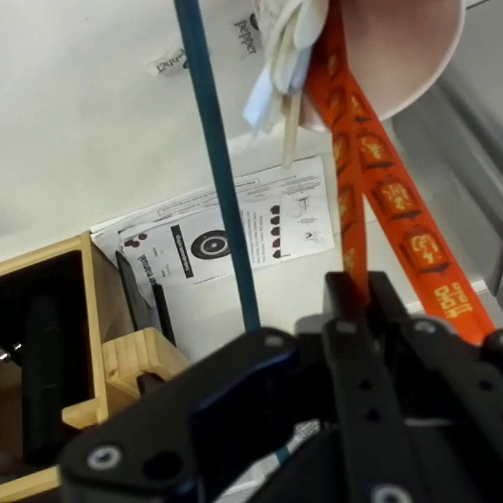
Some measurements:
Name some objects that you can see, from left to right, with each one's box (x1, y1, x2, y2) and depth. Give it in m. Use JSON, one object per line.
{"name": "black cylinder", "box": [22, 293, 68, 465], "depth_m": 0.401}
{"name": "white cup", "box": [300, 0, 465, 131], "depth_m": 0.230}

